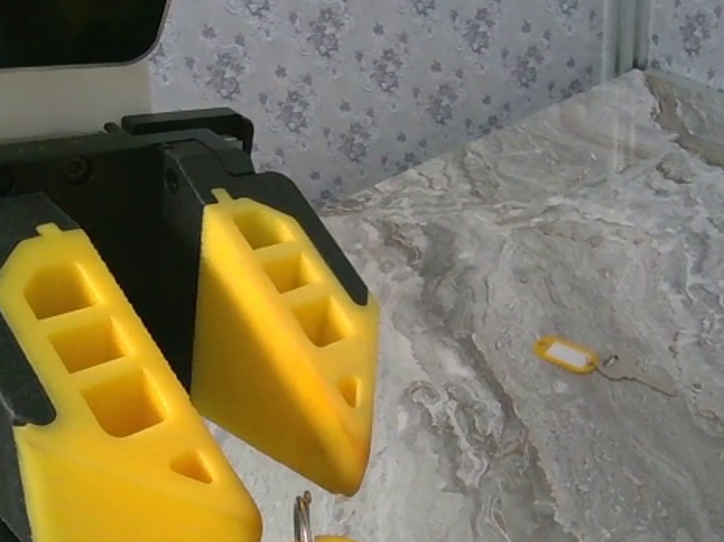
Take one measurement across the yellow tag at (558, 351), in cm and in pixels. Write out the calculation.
Physical size ≈ 4.8 cm
Edges: (536, 343), (598, 367)
Size in the image = √((598 − 536)² + (367 − 343)²) = 66 px
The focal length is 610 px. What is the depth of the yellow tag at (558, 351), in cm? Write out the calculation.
Distance = focal length × physical size ÷ size in the image = 610 × 4.8 ÷ 66 = 44.4 cm
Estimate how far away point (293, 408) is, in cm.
12.0
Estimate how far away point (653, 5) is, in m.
0.694
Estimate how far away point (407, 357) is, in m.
0.502
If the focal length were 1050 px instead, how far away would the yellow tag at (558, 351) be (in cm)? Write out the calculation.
Distance = focal length × physical size ÷ size in the image = 1050 × 4.8 ÷ 66 = 76.4 cm
